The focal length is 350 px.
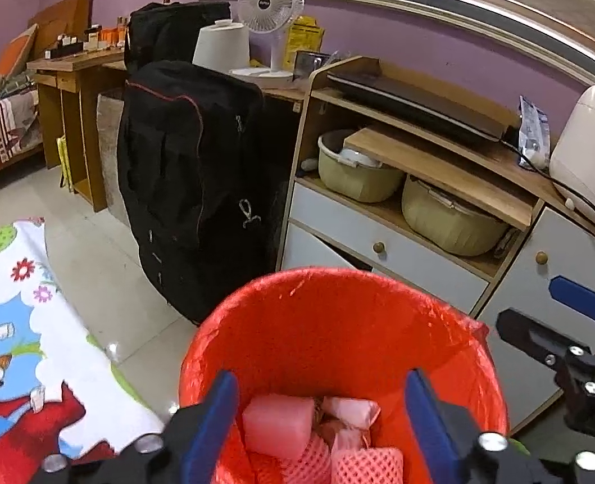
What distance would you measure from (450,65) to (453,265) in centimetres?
51.2

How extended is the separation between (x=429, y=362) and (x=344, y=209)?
1.510ft

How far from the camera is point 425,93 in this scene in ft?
2.340

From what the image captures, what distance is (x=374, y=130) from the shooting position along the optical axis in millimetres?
655

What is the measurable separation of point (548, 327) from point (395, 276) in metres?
0.602

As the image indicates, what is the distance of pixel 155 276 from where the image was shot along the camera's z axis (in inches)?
41.01

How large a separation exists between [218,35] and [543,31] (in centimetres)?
83.0

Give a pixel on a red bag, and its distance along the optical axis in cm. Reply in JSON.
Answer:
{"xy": [340, 325], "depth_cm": 36.0}

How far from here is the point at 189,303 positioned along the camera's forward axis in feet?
3.160

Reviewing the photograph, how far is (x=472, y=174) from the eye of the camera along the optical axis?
56.2 centimetres

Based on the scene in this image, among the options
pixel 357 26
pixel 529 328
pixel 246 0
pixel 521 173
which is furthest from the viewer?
pixel 357 26

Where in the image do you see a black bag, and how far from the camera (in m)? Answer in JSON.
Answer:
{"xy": [188, 173], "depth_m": 0.728}

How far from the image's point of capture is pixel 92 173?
52.35 inches

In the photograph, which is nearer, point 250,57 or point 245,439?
point 245,439

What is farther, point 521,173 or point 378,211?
point 378,211

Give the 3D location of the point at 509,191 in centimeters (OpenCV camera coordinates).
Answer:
(37.7, -10.3, 53.8)

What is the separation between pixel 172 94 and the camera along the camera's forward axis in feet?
2.163

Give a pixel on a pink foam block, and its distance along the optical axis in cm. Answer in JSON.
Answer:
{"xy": [278, 421], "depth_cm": 31.9}

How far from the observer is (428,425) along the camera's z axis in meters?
0.082

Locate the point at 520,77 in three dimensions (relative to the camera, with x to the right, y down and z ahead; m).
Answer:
(0.513, -0.417, 0.633)
